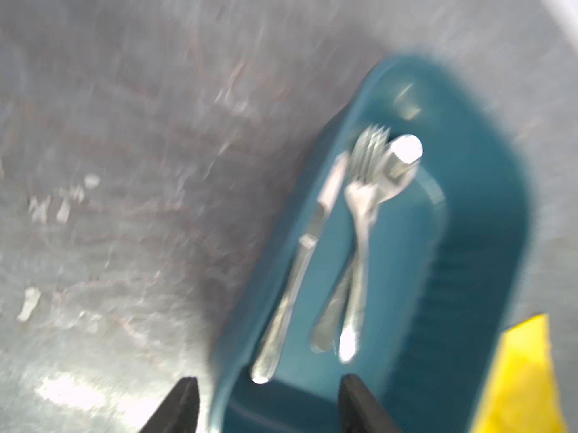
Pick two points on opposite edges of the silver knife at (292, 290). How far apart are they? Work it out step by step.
Real size ≈ 16.8 cm
Endpoints: (258, 383), (343, 152)
Size in pixels = √((343 − 258)² + (383 − 152)²) = 246 px
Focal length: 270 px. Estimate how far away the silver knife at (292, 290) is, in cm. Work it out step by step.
Depth = focal length × real size ÷ size in pixels = 270 × 16.8 ÷ 246 = 18.4 cm
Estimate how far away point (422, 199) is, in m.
0.241
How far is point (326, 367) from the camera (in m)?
0.207
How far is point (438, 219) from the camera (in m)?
0.246
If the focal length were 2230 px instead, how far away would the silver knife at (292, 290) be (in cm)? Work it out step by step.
Depth = focal length × real size ÷ size in pixels = 2230 × 16.8 ÷ 246 = 152.3 cm
